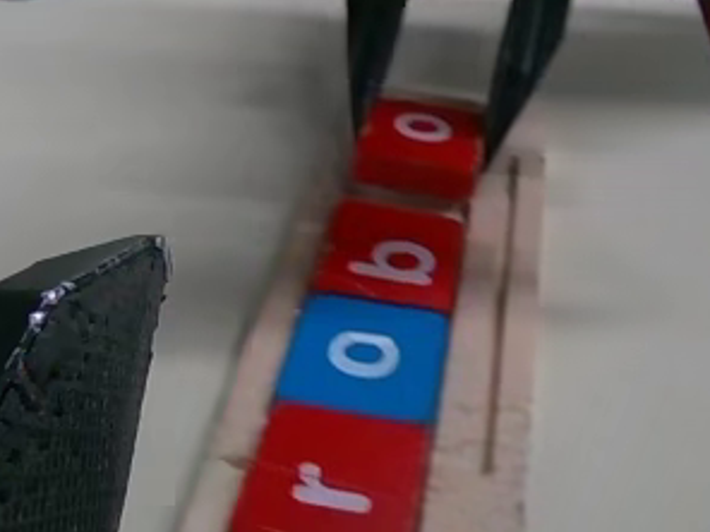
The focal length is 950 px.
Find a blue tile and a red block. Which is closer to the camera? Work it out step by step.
Blue tile: at (365, 355), depth ≈ 19.4 cm
Red block: at (334, 487), depth ≈ 16.9 cm
Comparison: 16.9 < 19.4
Closer: red block
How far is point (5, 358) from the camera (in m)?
0.068
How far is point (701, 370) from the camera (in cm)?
21.3
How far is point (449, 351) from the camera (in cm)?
20.2
